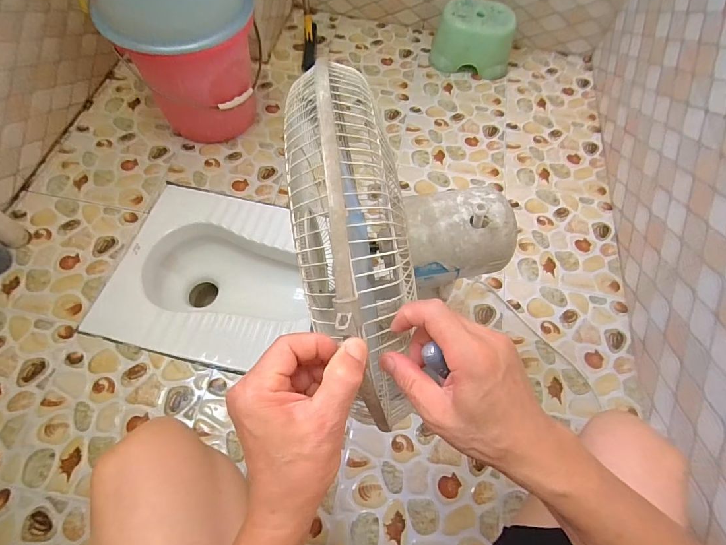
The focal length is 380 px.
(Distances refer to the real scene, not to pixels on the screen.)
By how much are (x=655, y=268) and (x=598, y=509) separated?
2.574 ft

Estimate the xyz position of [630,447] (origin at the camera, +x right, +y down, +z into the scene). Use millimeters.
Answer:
(307, 201, 428)

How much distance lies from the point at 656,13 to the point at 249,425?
1.420 metres

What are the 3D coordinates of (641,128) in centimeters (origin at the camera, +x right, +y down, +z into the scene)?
(71.6, -36.8, 96.9)

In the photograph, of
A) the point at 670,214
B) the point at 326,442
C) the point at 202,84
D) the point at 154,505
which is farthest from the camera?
the point at 202,84

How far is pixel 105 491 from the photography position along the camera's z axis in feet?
1.308

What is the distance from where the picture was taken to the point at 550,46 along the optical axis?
1327 mm

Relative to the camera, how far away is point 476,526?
666 mm

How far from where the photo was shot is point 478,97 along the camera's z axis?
1.201 metres

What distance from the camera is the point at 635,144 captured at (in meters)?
0.982

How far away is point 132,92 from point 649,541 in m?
1.427

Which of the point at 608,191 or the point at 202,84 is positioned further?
the point at 608,191

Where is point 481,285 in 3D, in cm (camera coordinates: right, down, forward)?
(27.9, 3.1, 88.6)

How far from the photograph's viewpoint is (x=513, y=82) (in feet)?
4.108

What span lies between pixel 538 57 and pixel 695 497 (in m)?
1.336

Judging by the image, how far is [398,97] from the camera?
1.183 meters

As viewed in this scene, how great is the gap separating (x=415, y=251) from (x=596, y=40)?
4.482 feet

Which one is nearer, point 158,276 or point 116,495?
point 116,495

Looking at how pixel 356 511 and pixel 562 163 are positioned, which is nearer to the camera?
pixel 356 511

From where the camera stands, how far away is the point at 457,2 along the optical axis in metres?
1.212

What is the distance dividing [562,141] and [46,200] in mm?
1398

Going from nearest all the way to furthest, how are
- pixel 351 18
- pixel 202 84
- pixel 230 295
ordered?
pixel 202 84 → pixel 230 295 → pixel 351 18

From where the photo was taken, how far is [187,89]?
0.901 meters
